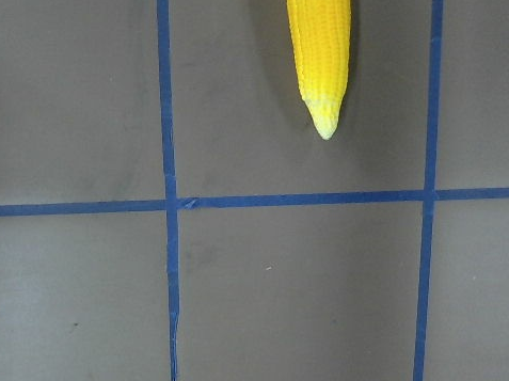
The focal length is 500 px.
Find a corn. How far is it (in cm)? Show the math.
Position in the image: (319, 14)
Edge pixels: (294, 60), (348, 58)
Apparent size = √((348 - 294)² + (60 - 58)²) = 54 px
Actual size ≈ 4.1 cm
Distance from the camera = focal length · actual size / apparent size = 500 · 4.1 / 54 = 38.0 cm
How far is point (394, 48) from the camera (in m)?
0.426
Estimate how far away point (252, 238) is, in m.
0.453
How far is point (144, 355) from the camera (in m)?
0.470
